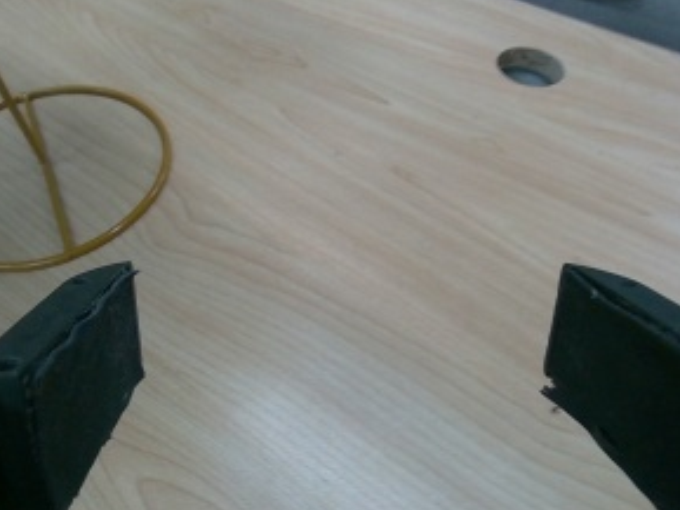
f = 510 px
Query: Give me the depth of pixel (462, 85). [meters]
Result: 0.378 m, roughly.
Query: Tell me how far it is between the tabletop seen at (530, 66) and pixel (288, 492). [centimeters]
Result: That's roughly 34.5 cm.
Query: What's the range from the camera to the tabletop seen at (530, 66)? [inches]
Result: Estimated at 15.6 in.
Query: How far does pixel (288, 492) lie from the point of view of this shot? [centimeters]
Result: I'd say 21.0 cm.
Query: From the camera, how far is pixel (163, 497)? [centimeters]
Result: Close to 20.5 cm.
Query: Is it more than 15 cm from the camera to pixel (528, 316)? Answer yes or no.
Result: Yes.
